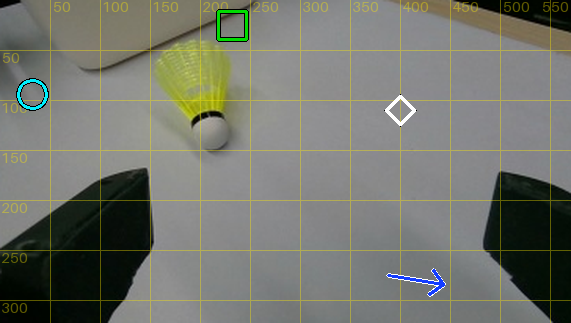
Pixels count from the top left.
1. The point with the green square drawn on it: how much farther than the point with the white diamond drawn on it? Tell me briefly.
About 12.5 cm.
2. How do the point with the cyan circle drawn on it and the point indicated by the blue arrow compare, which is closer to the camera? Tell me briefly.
Going with the point indicated by the blue arrow.
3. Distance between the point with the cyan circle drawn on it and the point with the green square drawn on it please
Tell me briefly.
Estimated: 22.4 cm.
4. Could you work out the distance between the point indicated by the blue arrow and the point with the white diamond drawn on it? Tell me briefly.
About 14.4 cm apart.
